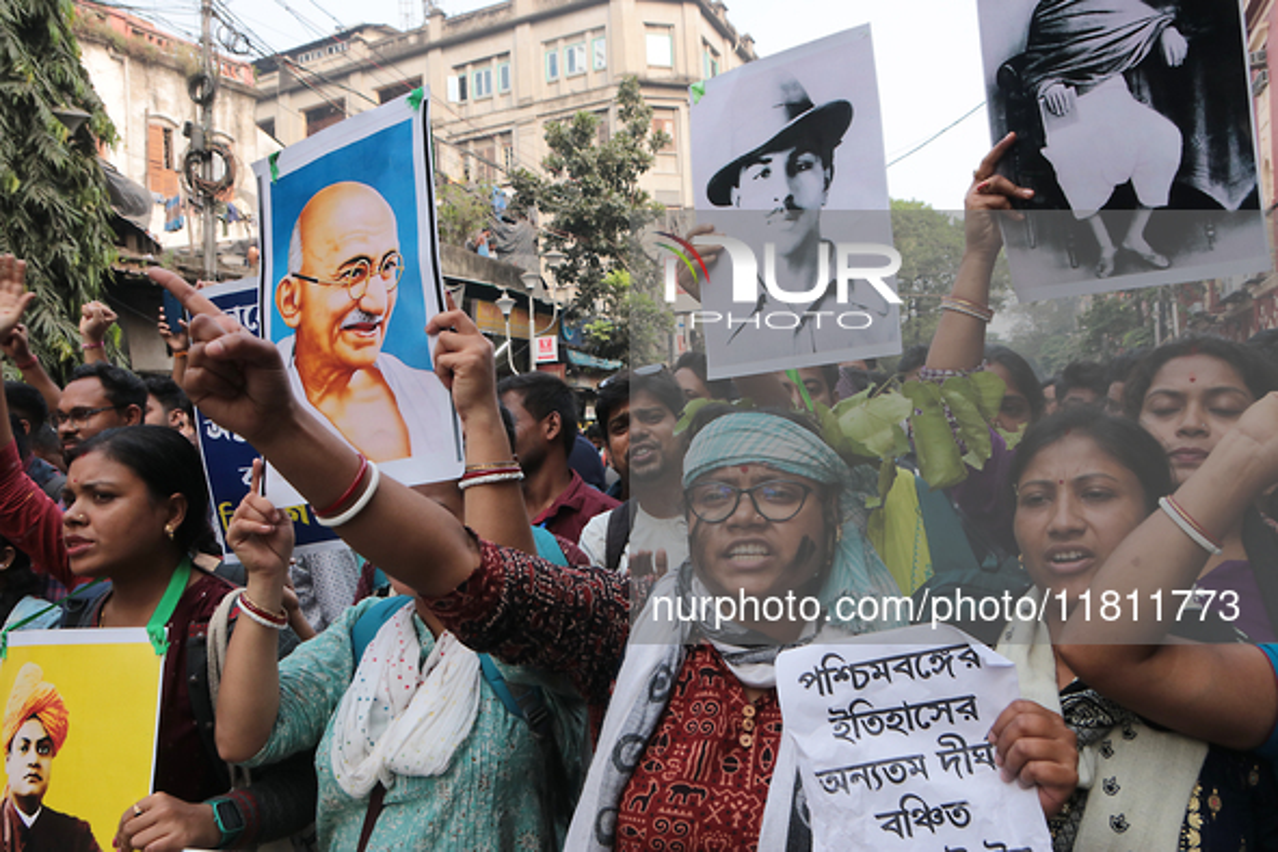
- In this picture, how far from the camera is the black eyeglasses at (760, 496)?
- 46.7 inches.
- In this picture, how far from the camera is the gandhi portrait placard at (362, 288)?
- 63.5 inches.
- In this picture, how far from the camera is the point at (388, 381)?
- 62.2 inches.
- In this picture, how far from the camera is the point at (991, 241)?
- 43.7 inches.
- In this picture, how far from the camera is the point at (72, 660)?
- 64.1 inches.
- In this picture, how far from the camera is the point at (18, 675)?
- 66.2 inches.
